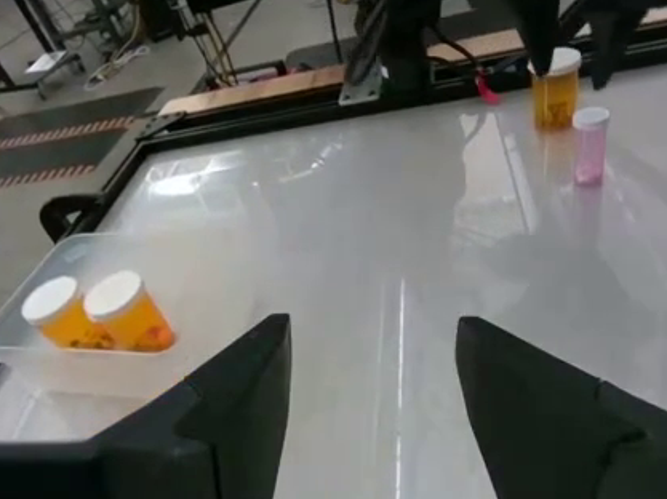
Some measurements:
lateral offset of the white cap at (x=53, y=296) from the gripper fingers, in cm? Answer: Left by 22.8 cm
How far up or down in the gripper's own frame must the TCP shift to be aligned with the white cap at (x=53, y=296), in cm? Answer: Down by 12.0 cm
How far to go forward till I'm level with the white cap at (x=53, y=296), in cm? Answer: About 27.0 cm
